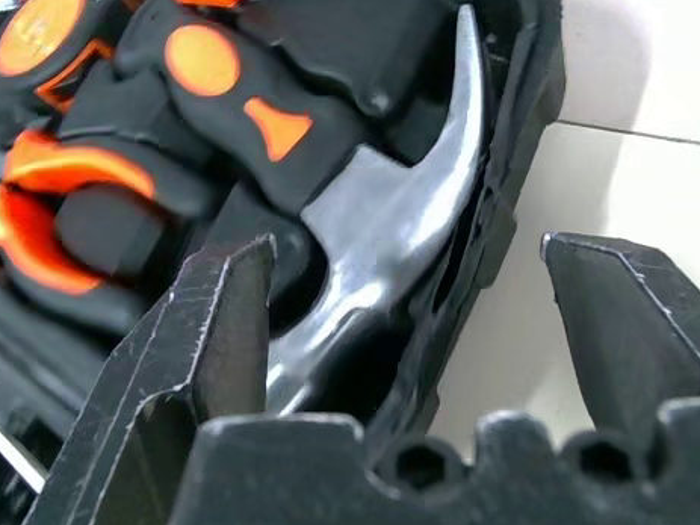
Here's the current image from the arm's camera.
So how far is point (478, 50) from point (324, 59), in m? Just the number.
0.044
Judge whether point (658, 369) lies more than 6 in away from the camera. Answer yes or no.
No.
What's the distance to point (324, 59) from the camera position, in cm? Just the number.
16.5
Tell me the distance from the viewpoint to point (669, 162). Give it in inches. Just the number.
5.7
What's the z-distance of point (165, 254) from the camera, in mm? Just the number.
177
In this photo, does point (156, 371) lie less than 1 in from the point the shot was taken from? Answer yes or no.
No.
